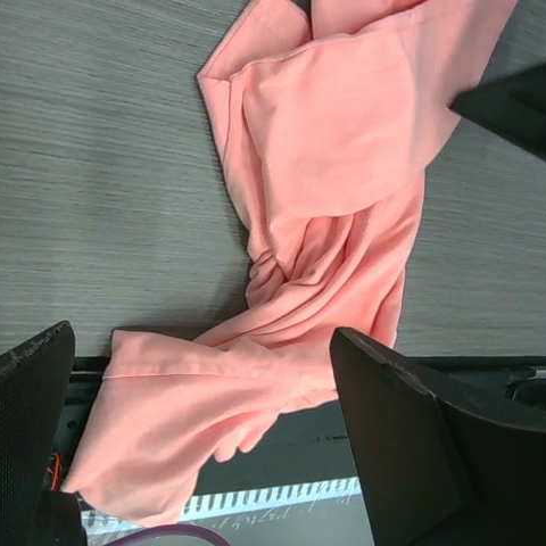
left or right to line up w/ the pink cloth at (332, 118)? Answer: Looks like right.
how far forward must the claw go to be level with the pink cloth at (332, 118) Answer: Still 17.4 centimetres.
